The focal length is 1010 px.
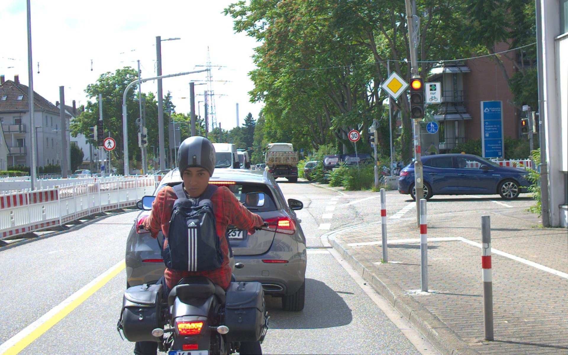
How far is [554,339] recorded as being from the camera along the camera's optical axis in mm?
7911

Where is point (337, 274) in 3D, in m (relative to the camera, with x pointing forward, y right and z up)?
(13.91, 0.76, -1.37)

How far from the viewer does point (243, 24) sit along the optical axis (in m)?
71.3

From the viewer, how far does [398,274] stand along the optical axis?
502 inches

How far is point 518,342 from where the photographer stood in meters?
7.84

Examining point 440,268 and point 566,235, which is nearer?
point 440,268

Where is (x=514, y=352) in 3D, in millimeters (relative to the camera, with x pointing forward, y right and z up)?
(7459, 1706, -1306)

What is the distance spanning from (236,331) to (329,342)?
10.4 ft

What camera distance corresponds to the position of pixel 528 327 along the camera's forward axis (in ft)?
27.3

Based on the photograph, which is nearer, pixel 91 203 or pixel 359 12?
pixel 91 203

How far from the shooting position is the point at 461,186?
30922 mm

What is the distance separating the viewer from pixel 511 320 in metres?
8.80

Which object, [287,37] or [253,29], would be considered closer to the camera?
[287,37]

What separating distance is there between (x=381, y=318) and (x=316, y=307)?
1.09 m

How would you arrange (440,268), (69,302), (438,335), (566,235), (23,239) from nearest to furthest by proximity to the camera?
(438,335) < (69,302) < (440,268) < (566,235) < (23,239)

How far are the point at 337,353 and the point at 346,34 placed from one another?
45.3 m

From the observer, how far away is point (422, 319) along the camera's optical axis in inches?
371

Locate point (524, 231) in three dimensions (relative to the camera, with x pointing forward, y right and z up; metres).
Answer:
(18.59, 4.44, -1.05)

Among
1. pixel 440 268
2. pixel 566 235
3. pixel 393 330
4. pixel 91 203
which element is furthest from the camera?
pixel 91 203

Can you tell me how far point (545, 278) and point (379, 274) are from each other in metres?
2.18

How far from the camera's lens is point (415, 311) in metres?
9.73

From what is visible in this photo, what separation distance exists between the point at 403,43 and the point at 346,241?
3725 centimetres

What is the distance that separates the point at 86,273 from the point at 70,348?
5.77m
